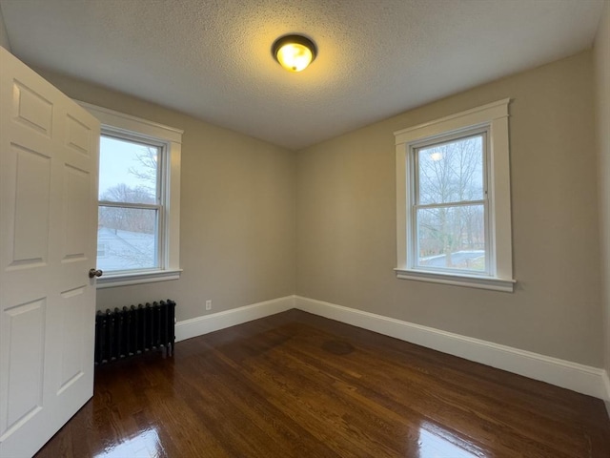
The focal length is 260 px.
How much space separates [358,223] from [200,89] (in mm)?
2386

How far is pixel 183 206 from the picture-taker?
308 cm

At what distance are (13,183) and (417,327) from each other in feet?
11.3

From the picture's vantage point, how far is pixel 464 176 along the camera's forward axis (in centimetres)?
272

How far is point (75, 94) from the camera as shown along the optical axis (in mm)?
2402

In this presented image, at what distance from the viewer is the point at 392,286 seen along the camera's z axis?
316 cm

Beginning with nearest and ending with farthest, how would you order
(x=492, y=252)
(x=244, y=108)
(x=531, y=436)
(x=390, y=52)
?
1. (x=531, y=436)
2. (x=390, y=52)
3. (x=492, y=252)
4. (x=244, y=108)

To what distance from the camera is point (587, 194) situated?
2027mm

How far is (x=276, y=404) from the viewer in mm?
1896

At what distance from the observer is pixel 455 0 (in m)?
1.61

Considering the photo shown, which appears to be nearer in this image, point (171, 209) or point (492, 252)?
point (492, 252)

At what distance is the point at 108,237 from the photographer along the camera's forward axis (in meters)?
2.62

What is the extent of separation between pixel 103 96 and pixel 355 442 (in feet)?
11.7

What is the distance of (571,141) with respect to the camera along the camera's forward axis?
6.87 ft

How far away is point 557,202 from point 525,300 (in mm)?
858

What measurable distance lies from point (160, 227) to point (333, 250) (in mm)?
2253

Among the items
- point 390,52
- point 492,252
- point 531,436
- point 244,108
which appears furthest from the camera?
point 244,108

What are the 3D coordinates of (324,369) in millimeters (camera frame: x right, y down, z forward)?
(178, 1280, 2383)

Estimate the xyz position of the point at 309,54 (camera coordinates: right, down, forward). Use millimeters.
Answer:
(33, -1341, 2018)

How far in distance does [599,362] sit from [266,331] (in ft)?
9.90

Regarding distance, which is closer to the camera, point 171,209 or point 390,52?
point 390,52

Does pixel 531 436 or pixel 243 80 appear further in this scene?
pixel 243 80

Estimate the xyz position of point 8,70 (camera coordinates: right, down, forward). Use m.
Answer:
(-1.51, -0.81, 1.33)
